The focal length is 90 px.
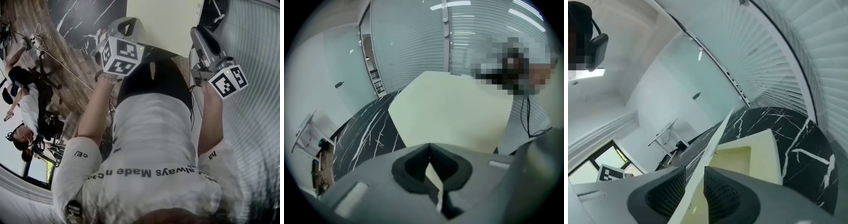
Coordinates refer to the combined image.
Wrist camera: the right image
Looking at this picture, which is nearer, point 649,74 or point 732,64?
point 732,64

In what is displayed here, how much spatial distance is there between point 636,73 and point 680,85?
1.58 meters

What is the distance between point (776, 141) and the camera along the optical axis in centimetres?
25.8

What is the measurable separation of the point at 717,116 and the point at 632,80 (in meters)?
2.82

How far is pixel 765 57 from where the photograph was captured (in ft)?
1.06

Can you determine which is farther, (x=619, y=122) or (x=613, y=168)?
(x=619, y=122)

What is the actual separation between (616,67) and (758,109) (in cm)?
322.6

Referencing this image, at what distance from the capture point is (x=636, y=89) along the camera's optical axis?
2.44m

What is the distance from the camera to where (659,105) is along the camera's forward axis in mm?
2479

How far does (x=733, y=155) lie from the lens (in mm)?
303

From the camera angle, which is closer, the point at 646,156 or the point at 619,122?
the point at 619,122

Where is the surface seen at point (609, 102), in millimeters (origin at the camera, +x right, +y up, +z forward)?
(-3270, 418, 2182)

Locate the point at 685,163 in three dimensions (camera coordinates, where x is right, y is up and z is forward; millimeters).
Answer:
(-131, -313, 514)

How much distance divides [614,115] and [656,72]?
198.8cm

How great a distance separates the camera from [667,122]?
2648 millimetres

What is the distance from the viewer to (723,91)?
2.12m

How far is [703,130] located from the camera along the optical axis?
8.465ft
